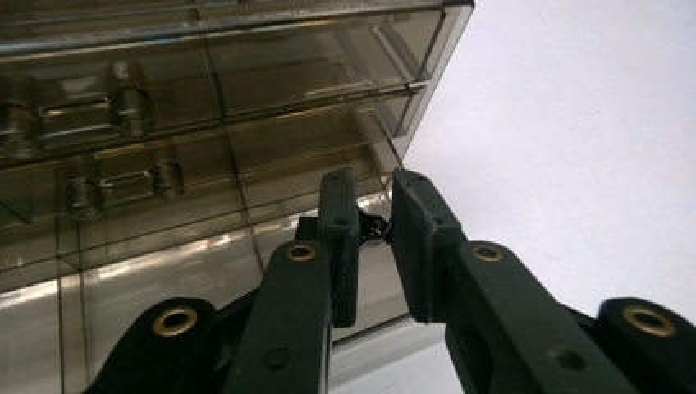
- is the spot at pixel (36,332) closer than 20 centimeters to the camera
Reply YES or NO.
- YES
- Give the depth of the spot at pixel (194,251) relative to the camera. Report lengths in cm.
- 16 centimeters
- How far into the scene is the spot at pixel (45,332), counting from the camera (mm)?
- 139 millimeters
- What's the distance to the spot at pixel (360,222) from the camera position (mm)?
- 96 millimeters
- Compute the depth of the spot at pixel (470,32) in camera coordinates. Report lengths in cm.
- 28 centimeters
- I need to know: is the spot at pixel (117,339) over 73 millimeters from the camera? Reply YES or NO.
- YES
